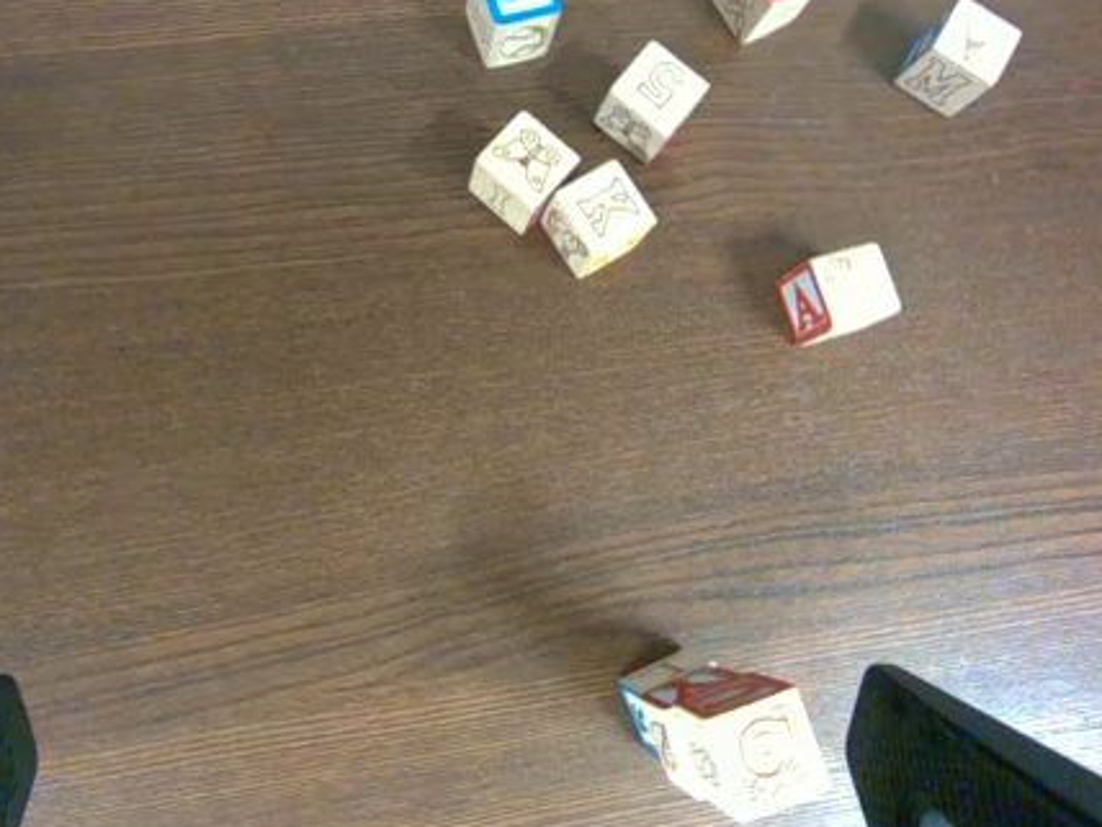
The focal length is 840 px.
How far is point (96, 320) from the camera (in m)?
0.334
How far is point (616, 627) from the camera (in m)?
0.333
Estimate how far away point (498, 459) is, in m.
0.340
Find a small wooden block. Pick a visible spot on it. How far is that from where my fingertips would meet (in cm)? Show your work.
Where the fingertips would meet: pixel (440, 718), depth ~ 9.5 cm
Small wooden block: pixel (964, 50), depth ~ 35.4 cm
Forward = object depth - fingertip depth = 35.4 - 9.5 = 25.9 cm
Right of the fingertips ~ 22.1 cm
Down from the fingertips ~ -19.3 cm
Straight-line distance = sqrt(forward**2 + right**2 + down**2) = sqrt(25.9**2 + 22.1**2 + (-19.3)**2) = 39.1 cm
